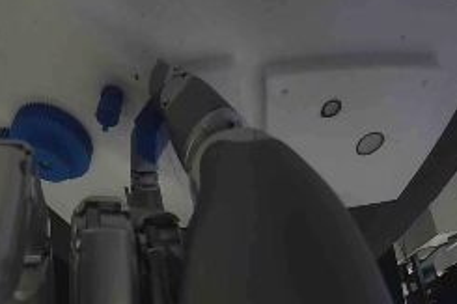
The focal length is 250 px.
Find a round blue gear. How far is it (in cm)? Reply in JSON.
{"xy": [62, 148], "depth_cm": 15.3}
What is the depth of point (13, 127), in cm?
14.2
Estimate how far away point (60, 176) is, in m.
0.166
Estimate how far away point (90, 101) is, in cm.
14.4
